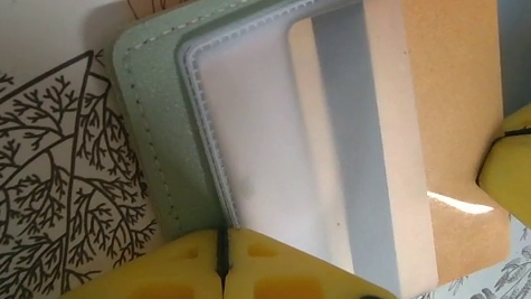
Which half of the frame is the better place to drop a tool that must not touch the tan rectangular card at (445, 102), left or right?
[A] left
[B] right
[A] left
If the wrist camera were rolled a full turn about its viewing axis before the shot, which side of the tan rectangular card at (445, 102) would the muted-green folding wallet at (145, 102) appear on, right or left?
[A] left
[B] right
[A] left
